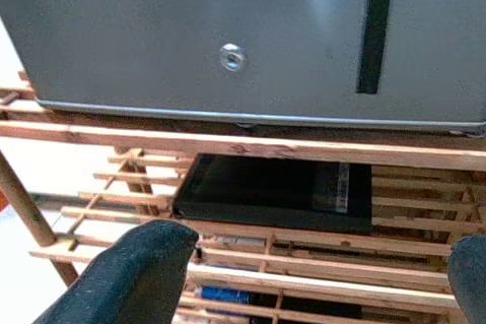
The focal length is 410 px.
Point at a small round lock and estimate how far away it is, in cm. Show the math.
Position in the image: (232, 54)
Opposite edges: (232, 44), (232, 71)
Size in the image = 71 - 44 = 27 px
Actual size ≈ 2.1 cm
Depth = focal length × actual size / size in the image = 410 × 2.1 / 27 = 31.9 cm
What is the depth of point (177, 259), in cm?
8.9
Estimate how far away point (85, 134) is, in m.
0.38
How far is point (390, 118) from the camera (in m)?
0.33
